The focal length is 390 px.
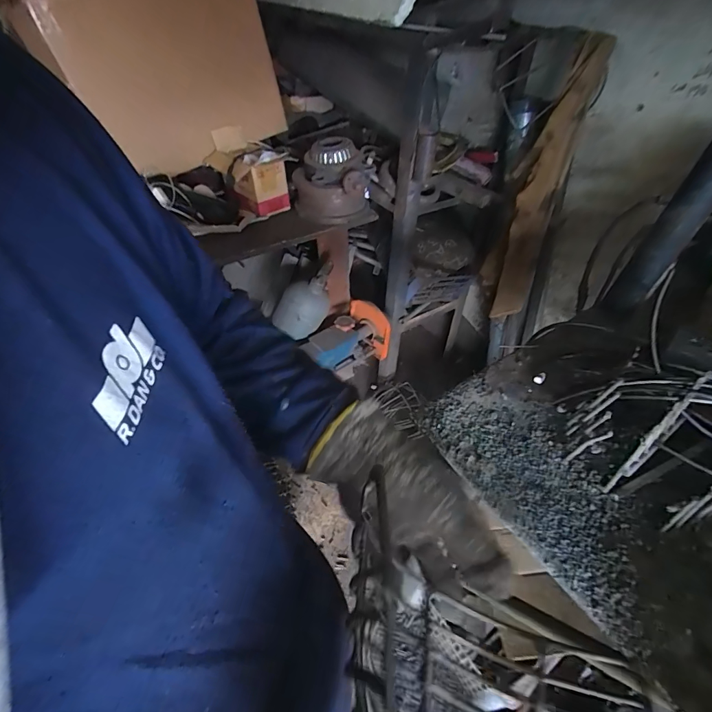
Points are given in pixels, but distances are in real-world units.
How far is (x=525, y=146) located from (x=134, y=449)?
47.46 inches

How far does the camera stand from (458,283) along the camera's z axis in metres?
1.45

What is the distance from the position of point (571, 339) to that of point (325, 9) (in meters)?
1.12

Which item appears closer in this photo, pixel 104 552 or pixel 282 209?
pixel 104 552

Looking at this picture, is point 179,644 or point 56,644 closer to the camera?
point 56,644

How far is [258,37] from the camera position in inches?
40.45

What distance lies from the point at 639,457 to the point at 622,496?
0.189ft

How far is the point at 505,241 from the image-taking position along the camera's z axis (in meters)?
1.18

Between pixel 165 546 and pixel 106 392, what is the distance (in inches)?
3.16

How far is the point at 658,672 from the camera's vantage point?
331 millimetres

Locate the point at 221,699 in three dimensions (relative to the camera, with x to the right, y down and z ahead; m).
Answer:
(-0.067, 0.173, 0.196)

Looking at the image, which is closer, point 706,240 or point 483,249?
point 706,240

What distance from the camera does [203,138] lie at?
114.3 cm

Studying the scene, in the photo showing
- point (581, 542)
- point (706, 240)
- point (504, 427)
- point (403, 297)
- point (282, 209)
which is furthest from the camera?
point (403, 297)

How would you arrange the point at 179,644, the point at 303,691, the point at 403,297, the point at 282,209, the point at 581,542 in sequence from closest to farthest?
the point at 179,644 < the point at 303,691 < the point at 581,542 < the point at 282,209 < the point at 403,297

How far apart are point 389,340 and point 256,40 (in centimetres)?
93.5

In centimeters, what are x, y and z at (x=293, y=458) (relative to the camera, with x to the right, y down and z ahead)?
(-4.8, 8.0, 30.3)

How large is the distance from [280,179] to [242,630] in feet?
3.72

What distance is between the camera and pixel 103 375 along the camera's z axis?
0.530ft

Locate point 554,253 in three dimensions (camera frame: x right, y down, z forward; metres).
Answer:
(0.635, -0.327, 1.252)

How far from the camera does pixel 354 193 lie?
1039mm

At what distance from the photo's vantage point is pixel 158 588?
0.18 metres

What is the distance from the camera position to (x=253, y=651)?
215 millimetres
